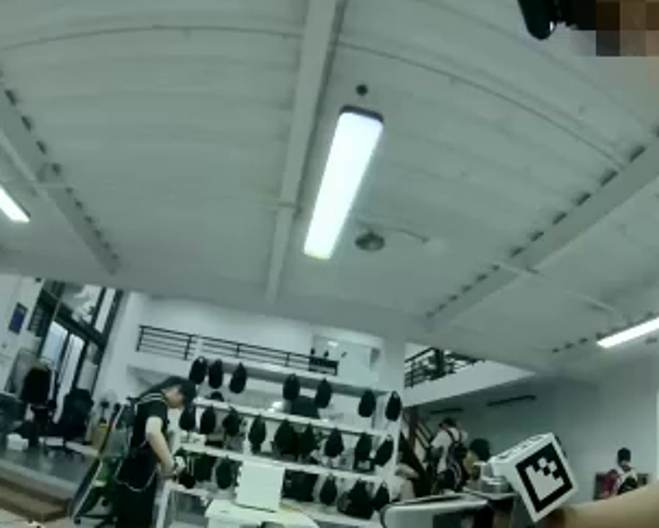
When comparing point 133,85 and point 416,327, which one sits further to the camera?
point 416,327

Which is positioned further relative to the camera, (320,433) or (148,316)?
(148,316)

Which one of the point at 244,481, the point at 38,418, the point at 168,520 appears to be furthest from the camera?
the point at 38,418

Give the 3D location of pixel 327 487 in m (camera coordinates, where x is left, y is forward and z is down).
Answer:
(-0.060, 2.412, 1.892)

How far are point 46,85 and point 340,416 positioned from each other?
347.5 centimetres

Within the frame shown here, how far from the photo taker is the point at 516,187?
2218 mm

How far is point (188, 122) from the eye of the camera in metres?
1.955

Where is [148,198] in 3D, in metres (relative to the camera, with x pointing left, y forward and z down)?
(1.459, 2.558, -0.617)

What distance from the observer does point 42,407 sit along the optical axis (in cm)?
340.7

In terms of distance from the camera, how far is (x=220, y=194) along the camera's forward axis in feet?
8.279

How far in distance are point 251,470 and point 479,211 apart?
2.344 m

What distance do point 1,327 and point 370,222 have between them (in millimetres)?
4939

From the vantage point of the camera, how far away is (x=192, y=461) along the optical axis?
2213 mm

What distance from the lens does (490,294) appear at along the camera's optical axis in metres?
3.111

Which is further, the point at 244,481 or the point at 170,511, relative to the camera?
the point at 170,511

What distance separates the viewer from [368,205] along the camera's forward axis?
2553mm

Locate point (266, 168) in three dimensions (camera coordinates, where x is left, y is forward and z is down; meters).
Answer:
(0.408, 2.286, -0.663)

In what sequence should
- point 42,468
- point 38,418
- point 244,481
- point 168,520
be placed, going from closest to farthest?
point 244,481 < point 168,520 < point 42,468 < point 38,418

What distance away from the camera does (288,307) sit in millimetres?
3808

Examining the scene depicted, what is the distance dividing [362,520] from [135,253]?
3603 mm

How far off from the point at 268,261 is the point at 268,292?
375mm

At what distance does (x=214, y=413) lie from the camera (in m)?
2.426

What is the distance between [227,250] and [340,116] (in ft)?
6.619
